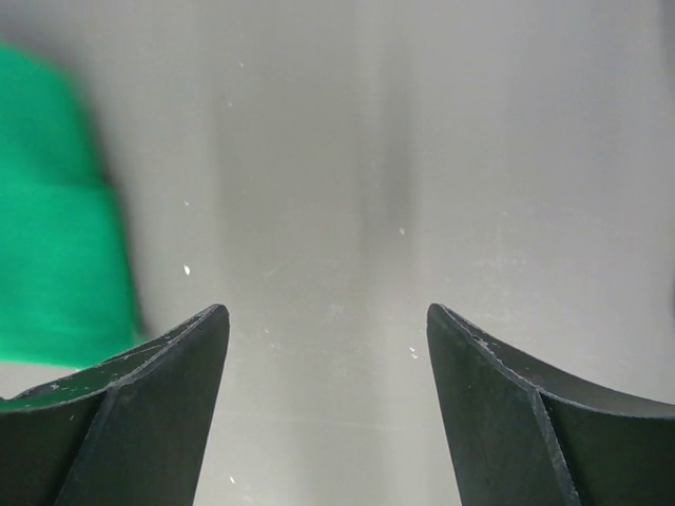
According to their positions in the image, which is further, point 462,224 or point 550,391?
point 462,224

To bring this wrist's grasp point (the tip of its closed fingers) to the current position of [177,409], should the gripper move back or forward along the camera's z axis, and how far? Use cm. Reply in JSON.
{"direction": "back", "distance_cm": 4.9}

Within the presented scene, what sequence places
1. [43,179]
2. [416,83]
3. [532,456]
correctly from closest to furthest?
[532,456]
[416,83]
[43,179]

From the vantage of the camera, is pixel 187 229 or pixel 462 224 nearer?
pixel 462 224

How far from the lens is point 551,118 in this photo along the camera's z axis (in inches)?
9.86

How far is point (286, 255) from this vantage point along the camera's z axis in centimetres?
30.1

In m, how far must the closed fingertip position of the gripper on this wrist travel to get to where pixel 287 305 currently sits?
0.162

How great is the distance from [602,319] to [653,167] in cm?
9.7

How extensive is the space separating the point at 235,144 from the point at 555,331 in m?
0.253

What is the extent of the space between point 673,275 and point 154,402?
0.960ft

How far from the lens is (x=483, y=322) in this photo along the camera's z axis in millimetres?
277

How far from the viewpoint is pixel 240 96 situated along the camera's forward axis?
0.291 m

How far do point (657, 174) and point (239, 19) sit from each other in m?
0.286

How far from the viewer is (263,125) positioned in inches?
11.46

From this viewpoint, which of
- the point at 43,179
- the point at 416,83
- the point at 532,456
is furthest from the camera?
the point at 43,179

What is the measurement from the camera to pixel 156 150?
0.312 m

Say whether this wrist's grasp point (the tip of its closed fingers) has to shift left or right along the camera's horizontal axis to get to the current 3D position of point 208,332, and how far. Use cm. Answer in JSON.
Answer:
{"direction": "left", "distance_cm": 3.5}

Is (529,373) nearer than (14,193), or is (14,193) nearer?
(529,373)

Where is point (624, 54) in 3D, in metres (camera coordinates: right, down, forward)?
(0.167, -0.118, 0.237)

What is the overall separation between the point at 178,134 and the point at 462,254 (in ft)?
0.730

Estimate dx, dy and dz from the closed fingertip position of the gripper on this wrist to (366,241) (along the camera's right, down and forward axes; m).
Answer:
(0.024, -0.030, 0.138)

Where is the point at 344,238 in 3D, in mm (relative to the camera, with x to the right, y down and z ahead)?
(5, -12, 290)

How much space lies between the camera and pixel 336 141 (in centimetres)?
28.1

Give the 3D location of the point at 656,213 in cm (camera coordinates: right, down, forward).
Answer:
(19.2, -2.6, 24.5)

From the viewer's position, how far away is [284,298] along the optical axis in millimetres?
307

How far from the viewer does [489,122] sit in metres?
0.258

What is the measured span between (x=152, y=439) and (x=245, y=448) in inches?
10.91
